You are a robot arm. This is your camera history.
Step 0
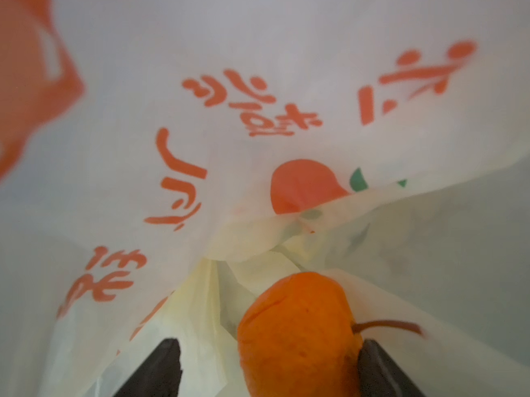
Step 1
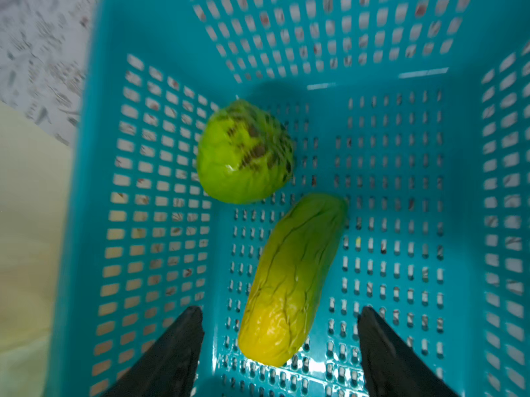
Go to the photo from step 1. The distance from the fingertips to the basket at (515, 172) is 14.4 cm.
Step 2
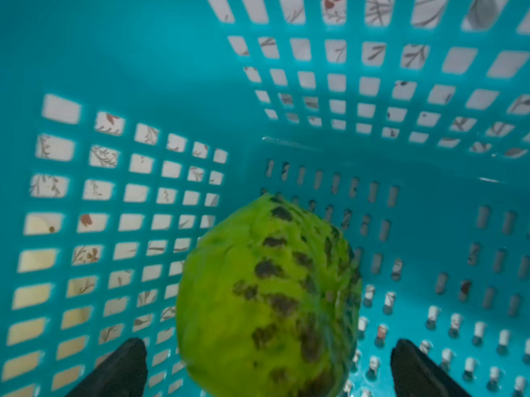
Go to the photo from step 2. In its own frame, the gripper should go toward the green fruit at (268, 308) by 0.1 cm to the right and 2.9 cm up.
